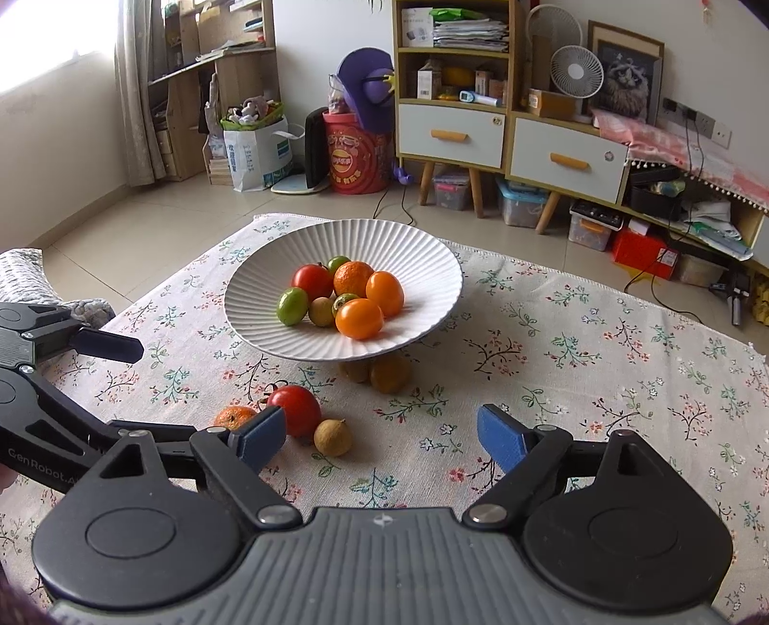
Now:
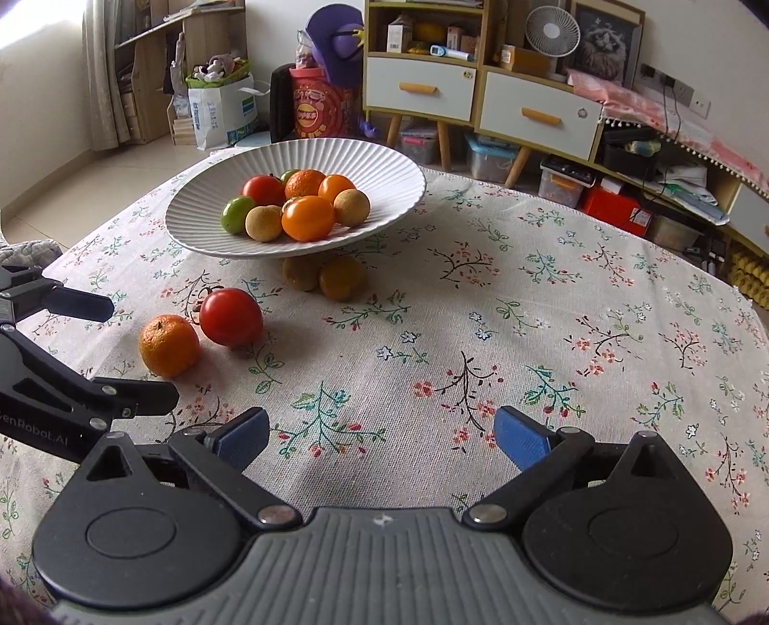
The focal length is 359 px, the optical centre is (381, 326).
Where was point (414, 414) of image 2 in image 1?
[449, 497]
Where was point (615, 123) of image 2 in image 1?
[641, 164]
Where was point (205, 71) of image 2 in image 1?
[240, 113]
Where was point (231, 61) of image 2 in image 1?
[265, 104]
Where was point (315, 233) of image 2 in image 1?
[366, 334]
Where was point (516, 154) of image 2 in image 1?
[546, 199]
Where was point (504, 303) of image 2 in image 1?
[529, 391]
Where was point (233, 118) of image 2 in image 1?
[269, 161]
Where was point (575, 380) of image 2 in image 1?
hidden
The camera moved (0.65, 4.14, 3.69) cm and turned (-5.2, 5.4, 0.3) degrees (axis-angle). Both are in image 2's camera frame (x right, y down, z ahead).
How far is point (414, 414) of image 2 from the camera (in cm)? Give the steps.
In image 1: (449, 497)
Lens distortion: too large to triangulate
Estimated depth ≈ 17.3 cm
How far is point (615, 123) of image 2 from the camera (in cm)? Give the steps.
In image 1: (641, 164)
Lens distortion: too large to triangulate
Estimated depth ≈ 74.3 cm
